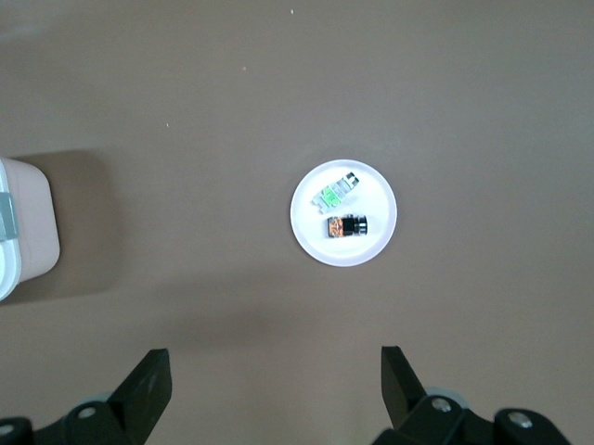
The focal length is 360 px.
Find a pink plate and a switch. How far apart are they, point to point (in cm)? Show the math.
Pink plate: pixel (316, 244), depth ≈ 64.1 cm
Switch: pixel (348, 227), depth ≈ 61.3 cm
Offset in the image plane ≈ 6.0 cm
Depth offset = 64.1 − 61.3 = 2.8 cm
Total distance = √(offset in the image plane² + depth offset²) = √(6.0² + 2.8²) = 6.6 cm
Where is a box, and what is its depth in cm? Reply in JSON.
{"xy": [29, 223], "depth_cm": 54.5}
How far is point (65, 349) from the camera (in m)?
0.648
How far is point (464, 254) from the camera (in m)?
0.644
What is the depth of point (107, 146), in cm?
63.2
